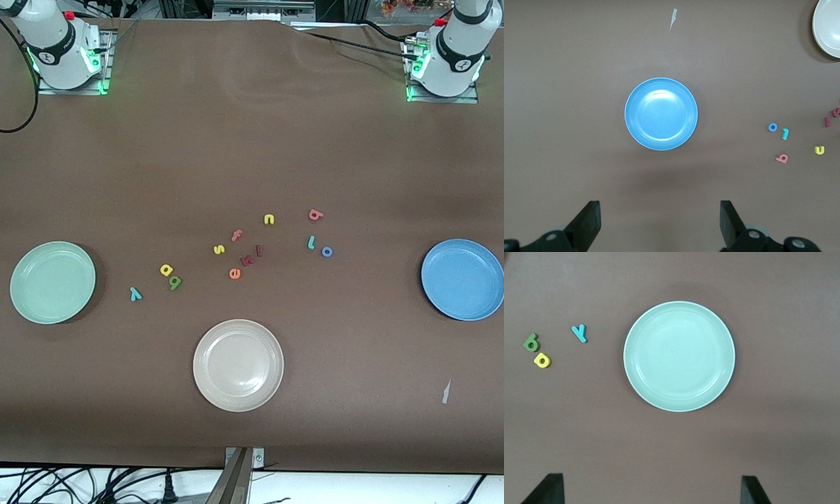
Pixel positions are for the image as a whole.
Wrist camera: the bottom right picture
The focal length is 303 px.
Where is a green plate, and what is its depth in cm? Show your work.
Location: (679, 355)
Edge pixels: (622, 357), (735, 357)
Size in pixels = 735 − 622 = 113 px
Actual size ≈ 20.1 cm
Distance from the camera = focal length × actual size / size in pixels = 303 × 20.1 / 113 = 53.9 cm
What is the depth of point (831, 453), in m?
0.58
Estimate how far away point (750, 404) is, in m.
0.58
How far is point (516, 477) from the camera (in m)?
0.61
